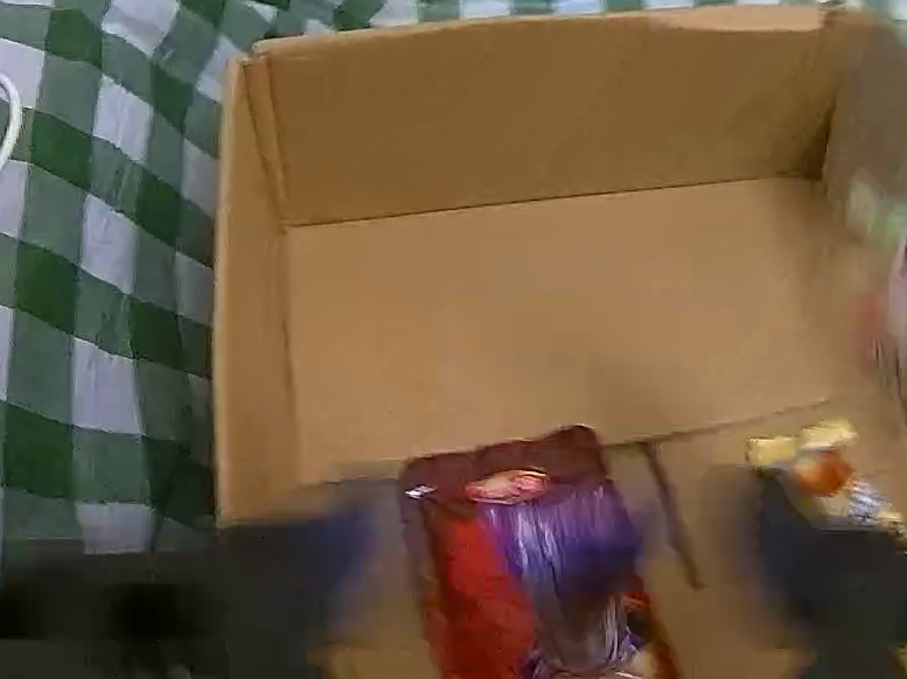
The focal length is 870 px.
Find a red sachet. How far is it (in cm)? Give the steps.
Position in the image: (538, 609)
Endpoints: (424, 608), (635, 566)
Apparent size = √((635 − 424)² + (608 − 566)²) = 215 px
Actual size ≈ 7.4 cm
Distance = focal length × actual size / apparent size = 870 × 7.4 / 215 = 29.9 cm
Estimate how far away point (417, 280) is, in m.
0.376
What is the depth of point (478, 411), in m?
0.337
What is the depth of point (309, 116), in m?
0.342
